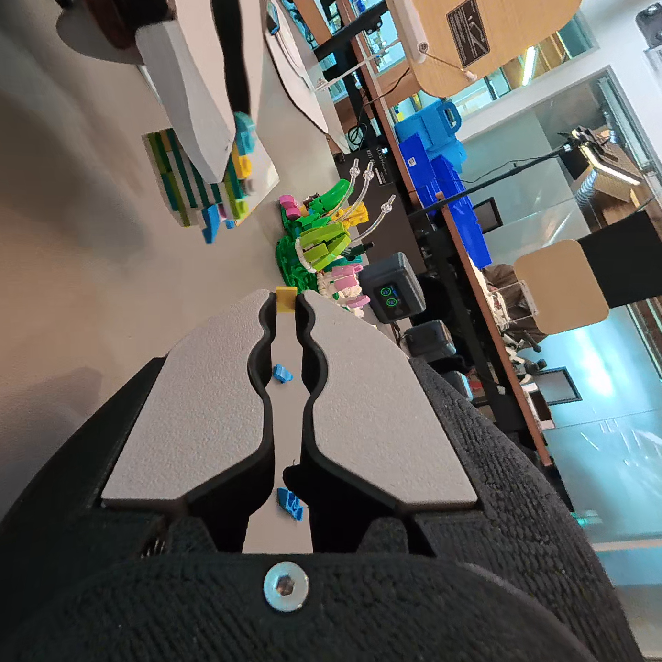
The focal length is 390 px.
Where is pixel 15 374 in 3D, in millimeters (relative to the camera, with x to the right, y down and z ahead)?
(-90, 12, 99)

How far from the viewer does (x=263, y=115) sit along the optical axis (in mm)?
366

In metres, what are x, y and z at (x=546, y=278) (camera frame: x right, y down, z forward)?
(0.830, -0.218, 1.648)

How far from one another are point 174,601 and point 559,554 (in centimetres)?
5.5

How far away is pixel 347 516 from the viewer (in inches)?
2.89

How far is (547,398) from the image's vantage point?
2544 mm

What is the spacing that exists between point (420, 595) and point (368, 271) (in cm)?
45.0

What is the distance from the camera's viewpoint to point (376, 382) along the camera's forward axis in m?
0.090

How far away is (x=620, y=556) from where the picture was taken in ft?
14.015

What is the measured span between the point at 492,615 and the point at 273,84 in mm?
511

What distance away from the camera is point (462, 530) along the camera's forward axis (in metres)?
0.064

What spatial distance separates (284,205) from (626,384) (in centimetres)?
399.5

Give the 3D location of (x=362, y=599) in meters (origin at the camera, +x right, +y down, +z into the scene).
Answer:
(0.003, 0.034, 0.051)

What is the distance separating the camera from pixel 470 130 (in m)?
3.782

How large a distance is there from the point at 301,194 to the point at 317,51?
596mm

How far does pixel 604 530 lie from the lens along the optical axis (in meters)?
3.558

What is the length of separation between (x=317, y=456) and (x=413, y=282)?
422 millimetres

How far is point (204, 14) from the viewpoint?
113 millimetres
